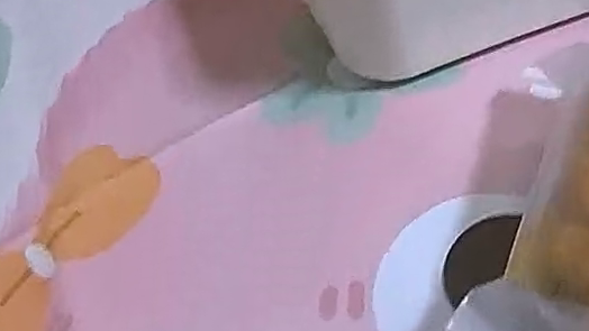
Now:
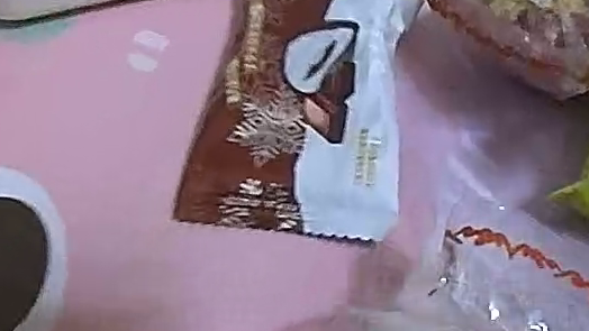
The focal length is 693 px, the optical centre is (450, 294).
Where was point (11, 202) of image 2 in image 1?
[508, 218]
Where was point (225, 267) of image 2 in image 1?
out of view
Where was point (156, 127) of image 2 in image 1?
out of view
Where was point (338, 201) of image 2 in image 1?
out of view
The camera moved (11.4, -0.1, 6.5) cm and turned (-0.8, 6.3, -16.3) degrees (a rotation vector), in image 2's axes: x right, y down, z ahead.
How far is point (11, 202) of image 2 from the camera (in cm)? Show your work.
In image 1: (508, 218)
Lens distortion: too large to triangulate
Estimated depth ≈ 15.1 cm
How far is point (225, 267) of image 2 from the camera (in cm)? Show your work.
In image 1: out of view, so can't triangulate
Estimated depth ≈ 15.3 cm
